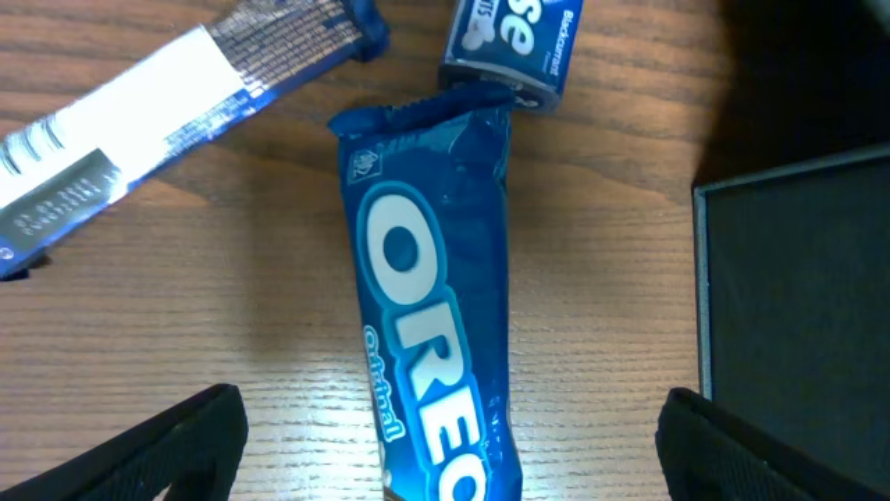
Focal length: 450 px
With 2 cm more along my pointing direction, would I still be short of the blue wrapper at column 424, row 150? yes
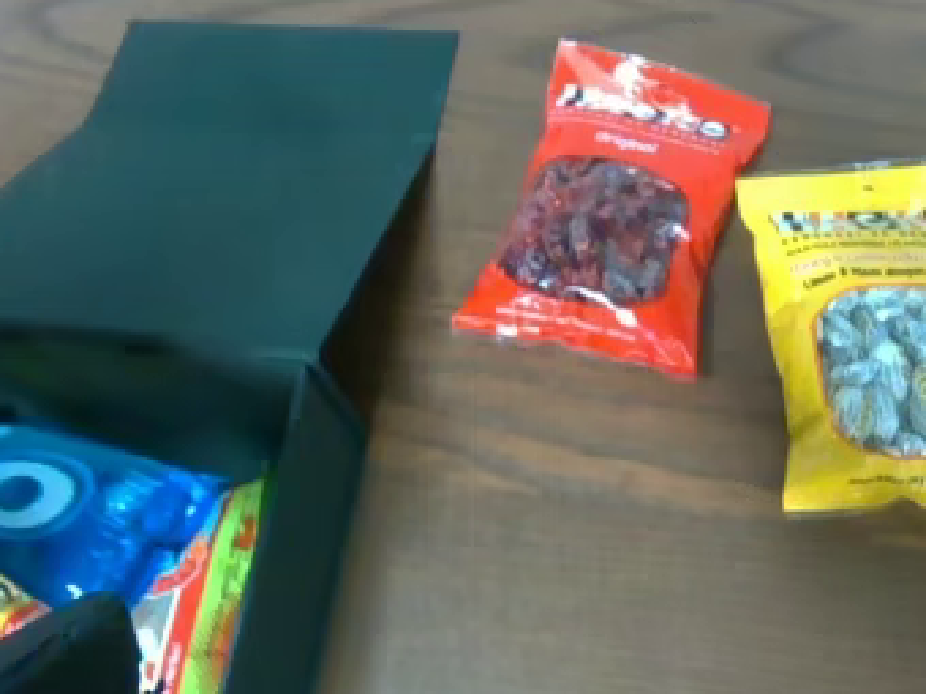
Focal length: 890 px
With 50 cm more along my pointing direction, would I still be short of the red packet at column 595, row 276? no
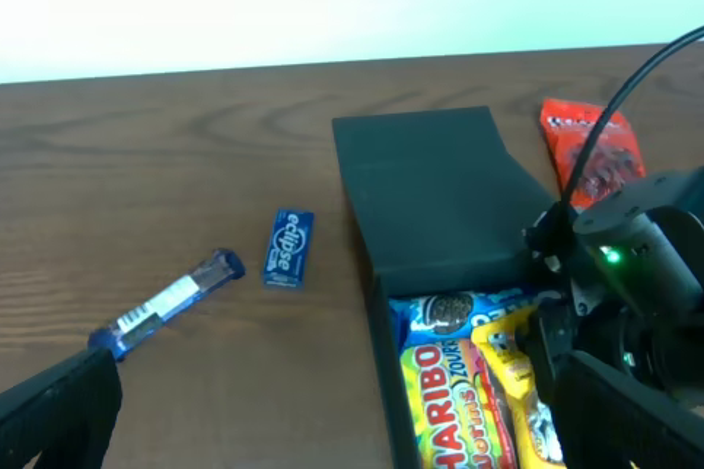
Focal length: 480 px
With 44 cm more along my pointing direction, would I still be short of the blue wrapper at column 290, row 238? no
